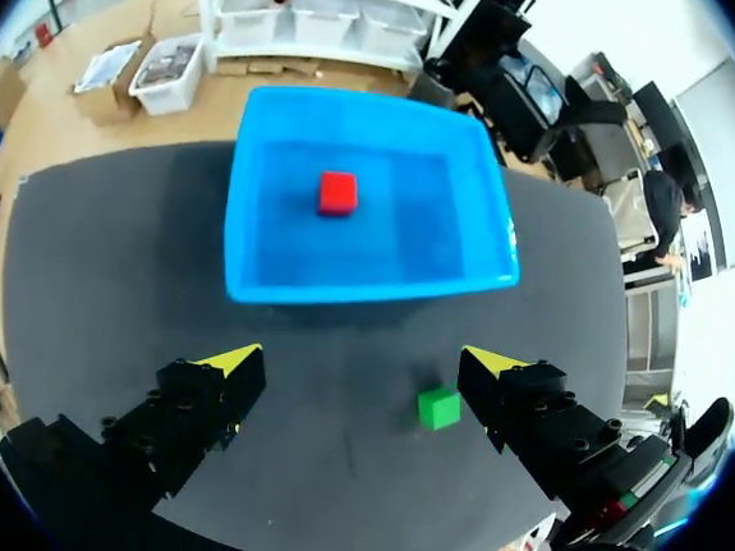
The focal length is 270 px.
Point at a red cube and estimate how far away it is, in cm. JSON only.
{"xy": [336, 193], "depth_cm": 21.7}
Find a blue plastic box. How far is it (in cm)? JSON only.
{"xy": [261, 257], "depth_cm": 21.8}
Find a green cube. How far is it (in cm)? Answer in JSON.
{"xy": [441, 407], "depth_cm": 20.5}
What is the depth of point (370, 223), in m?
0.253
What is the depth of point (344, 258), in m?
0.239
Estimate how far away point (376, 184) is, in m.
0.263
